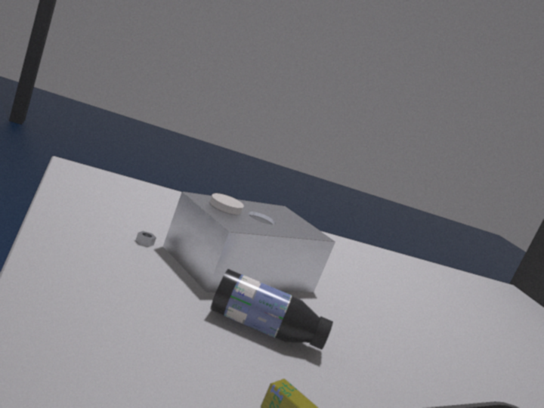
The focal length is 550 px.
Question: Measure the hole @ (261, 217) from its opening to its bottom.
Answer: 0.4 cm.

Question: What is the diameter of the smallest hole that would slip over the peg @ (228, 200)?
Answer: 3.9 cm.

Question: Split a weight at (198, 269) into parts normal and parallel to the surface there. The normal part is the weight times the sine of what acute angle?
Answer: 0 deg.

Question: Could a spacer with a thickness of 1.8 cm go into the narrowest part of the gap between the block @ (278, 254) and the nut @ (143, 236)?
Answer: No.

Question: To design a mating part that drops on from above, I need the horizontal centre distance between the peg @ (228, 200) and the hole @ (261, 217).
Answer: 4.6 cm.

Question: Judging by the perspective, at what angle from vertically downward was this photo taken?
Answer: 76 deg.

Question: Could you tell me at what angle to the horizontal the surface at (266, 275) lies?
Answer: 90 deg.

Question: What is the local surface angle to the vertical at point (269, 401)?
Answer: 0 deg.

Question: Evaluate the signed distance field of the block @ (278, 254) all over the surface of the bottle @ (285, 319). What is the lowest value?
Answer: 1.5 cm.

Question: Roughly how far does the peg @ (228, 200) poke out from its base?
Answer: 0.9 cm.

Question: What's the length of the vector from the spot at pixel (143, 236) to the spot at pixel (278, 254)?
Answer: 15.7 cm.

